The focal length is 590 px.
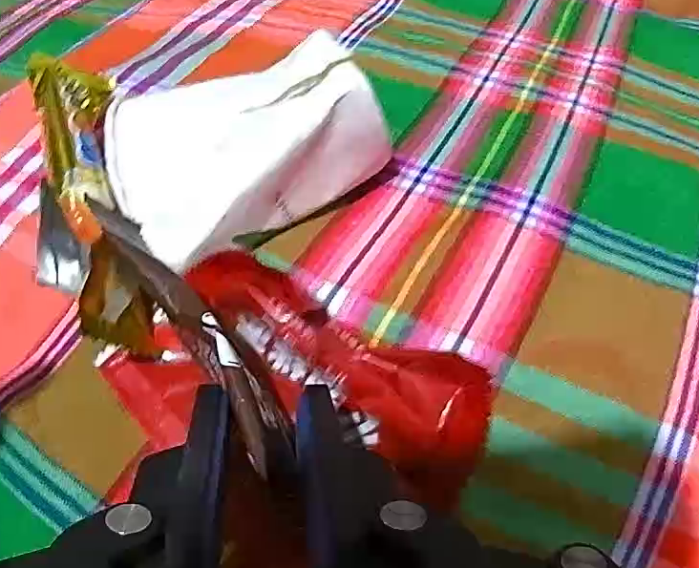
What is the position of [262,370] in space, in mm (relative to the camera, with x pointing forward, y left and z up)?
(125, 19, -19)

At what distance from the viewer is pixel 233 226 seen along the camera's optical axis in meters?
0.16

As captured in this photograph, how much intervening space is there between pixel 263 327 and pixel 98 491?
58mm

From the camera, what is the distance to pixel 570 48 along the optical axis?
9.04 inches

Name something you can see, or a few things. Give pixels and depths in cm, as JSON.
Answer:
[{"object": "gold wrapper", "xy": [71, 153], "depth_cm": 15.7}, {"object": "red candy wrapper", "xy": [376, 382], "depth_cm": 12.8}]

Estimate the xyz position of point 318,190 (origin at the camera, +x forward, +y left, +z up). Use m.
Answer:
(0.170, 0.009, 0.027)

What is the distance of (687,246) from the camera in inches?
6.36

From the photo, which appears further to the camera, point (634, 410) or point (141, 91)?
point (141, 91)

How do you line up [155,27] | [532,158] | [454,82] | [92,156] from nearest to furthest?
[92,156]
[532,158]
[454,82]
[155,27]

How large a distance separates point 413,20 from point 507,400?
18.2 cm

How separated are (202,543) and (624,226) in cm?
15.1

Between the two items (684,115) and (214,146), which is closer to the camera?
(214,146)

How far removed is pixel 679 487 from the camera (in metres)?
0.12

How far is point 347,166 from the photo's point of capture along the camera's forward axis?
17.1cm

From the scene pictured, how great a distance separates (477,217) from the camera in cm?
17.4

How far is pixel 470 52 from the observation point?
23.0 centimetres

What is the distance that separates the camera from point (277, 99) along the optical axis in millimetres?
165

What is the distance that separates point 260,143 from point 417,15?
0.14m
